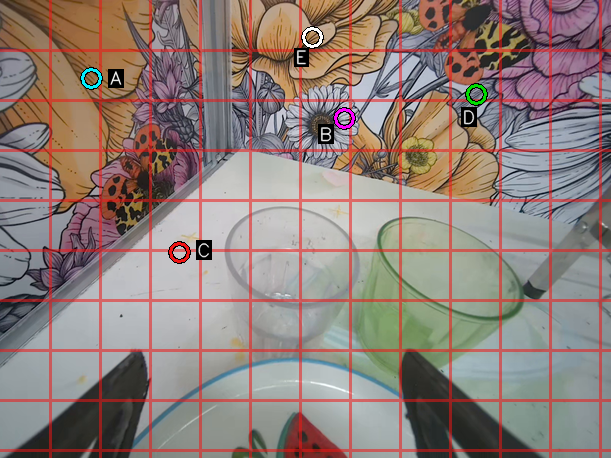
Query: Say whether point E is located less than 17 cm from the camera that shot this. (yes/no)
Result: no
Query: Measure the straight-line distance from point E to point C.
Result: about 35.7 cm
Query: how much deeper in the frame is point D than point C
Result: about 13.4 cm
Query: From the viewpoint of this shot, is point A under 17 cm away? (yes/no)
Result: no
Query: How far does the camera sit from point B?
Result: about 44.7 cm
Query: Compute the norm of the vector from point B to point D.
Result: about 18.4 cm
